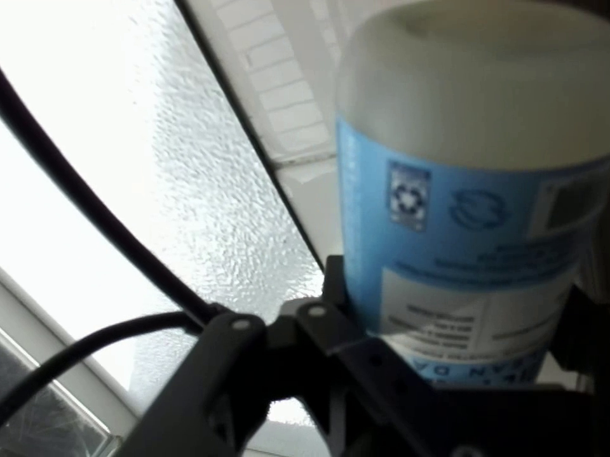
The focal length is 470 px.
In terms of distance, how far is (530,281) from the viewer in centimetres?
9.7

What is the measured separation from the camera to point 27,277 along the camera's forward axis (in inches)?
14.28

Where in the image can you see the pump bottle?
(479, 210)

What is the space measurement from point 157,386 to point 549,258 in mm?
372

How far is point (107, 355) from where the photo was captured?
0.399 meters

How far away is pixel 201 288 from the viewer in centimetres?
27.1

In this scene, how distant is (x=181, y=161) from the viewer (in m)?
0.210

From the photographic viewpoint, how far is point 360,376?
0.089m

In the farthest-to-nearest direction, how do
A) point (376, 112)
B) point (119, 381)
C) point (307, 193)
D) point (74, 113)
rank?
point (119, 381)
point (74, 113)
point (307, 193)
point (376, 112)

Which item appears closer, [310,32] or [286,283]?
[310,32]

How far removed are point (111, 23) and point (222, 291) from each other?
0.141m

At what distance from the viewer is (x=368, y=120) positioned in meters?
0.088

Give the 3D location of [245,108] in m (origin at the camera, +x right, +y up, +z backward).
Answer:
(-0.022, 0.045, -0.179)

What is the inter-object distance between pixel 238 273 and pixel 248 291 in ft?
0.042

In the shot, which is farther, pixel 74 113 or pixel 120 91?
pixel 74 113

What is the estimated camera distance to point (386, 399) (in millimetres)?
82

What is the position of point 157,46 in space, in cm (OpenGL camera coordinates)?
(-5.3, 6.7, -17.7)

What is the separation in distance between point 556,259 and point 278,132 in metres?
0.114
